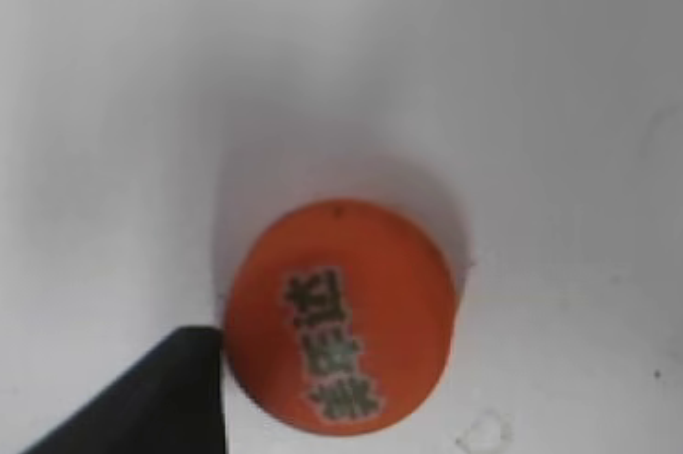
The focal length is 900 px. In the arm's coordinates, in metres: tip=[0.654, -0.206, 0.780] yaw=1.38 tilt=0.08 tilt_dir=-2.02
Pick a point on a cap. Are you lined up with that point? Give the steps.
Cap: at (338, 316)
Spot straight below the gripper: (468, 372)
Gap right in the picture ≈ -0.015 m
Gap up in the picture ≈ 0.015 m
Picture right, in the arm's axes = (cos(yaw), sin(yaw)) = (cos(1.38), sin(1.38)) = (0.190, 0.982)
Picture up, in the arm's axes = (-sin(yaw), cos(yaw)) = (-0.982, 0.190)
Move = gap right × picture right + gap up × picture up = -0.015 × (0.190, 0.982) + 0.015 × (-0.982, 0.190) = (-0.018, -0.012) m
Goal = tip + move = (0.654, -0.206) + (-0.018, -0.012) = (0.636, -0.218) m
Length of the move = √((-0.018)² + (-0.012)²) = 0.022 m
Lined up (within 0.02 m)? 0.022 ≥ 0.02, so no
